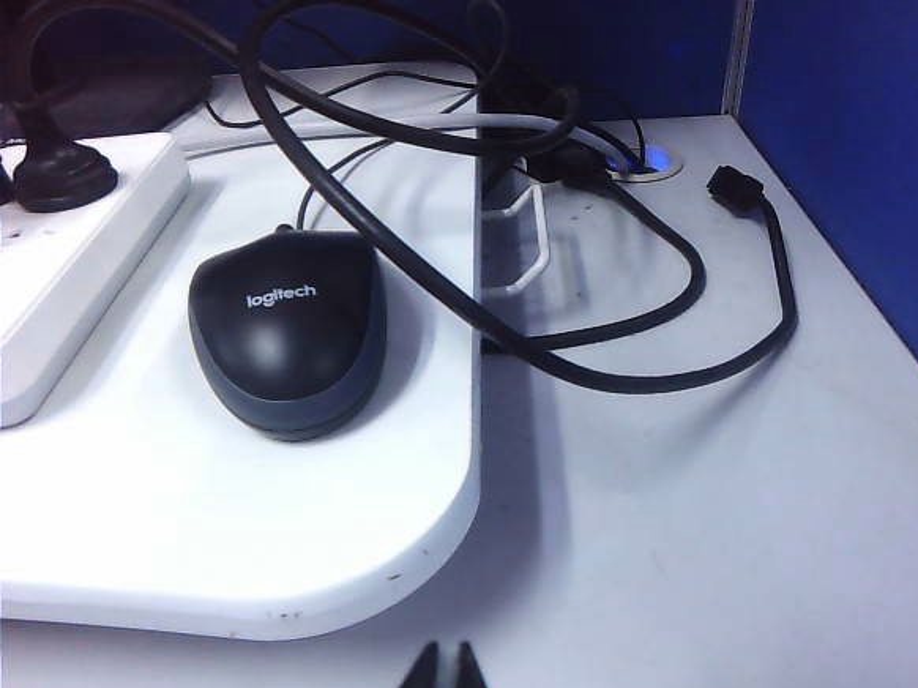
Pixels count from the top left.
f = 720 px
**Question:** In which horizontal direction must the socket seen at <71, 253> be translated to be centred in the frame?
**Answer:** Right

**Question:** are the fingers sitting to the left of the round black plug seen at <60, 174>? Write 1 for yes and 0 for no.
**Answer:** 0

